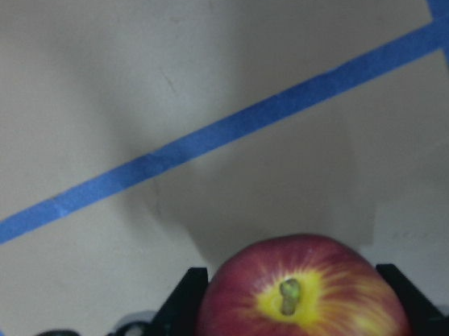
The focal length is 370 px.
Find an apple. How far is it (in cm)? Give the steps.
Pixel: (300, 284)
Endpoints: (209, 284), (388, 284)
Size in pixels = 388 - 209 = 179 px
Real size: about 5.8 cm
Distance from the camera = focal length * real size / size in pixels = 370 * 5.8 / 179 = 12.0 cm
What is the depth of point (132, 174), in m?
0.152
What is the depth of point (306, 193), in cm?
15.4
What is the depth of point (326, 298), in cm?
11.1
